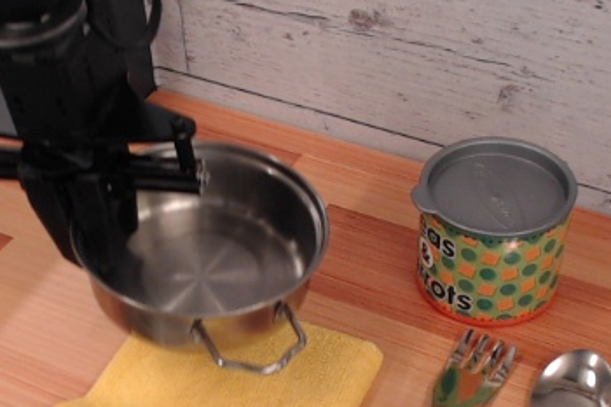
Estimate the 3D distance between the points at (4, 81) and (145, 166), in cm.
5.9
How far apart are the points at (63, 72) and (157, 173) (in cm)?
5.2
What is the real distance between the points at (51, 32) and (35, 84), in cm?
2.6
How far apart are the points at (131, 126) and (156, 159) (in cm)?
1.9
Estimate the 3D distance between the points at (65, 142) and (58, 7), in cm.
5.1
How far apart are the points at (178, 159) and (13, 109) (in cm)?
6.2
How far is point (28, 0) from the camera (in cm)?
35.0
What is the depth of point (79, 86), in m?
0.378
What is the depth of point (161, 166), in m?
0.399
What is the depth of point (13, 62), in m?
0.368
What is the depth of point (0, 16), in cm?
35.5
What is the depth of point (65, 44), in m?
0.365
